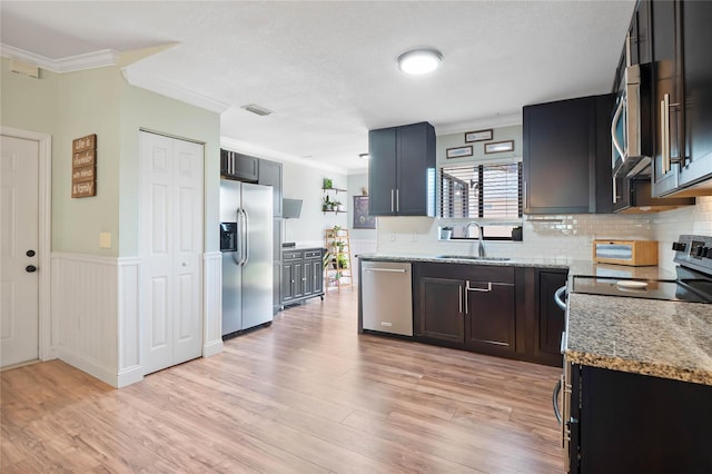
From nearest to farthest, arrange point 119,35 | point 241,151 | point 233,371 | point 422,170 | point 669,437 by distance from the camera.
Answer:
point 669,437 < point 119,35 < point 233,371 < point 422,170 < point 241,151

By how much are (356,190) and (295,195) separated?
1754mm

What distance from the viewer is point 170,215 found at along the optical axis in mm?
3135

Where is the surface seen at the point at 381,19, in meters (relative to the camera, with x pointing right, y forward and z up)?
(0.15, 2.11, 1.28)

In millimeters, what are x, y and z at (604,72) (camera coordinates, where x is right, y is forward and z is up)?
(1926, 2791, 1271)

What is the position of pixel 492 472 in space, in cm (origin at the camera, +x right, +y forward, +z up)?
(67, 178, -116)

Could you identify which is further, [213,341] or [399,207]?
[399,207]

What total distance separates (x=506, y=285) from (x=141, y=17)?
3.42m

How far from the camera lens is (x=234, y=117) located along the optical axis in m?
4.00

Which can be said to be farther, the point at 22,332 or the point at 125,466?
the point at 22,332

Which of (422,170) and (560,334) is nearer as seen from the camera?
(560,334)

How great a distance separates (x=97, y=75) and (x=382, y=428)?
3438 mm

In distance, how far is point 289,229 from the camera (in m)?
6.33

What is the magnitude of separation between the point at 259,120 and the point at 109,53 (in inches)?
62.2

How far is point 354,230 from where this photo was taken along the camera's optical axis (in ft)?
25.6

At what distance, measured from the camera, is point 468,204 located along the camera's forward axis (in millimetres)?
4098

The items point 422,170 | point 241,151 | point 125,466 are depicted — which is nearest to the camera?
point 125,466

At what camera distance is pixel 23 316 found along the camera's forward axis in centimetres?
316

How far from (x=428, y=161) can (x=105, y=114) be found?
121 inches

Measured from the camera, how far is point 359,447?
78.1 inches

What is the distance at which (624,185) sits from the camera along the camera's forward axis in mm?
2506

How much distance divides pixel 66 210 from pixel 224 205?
1.36 meters

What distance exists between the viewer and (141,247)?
2.93m
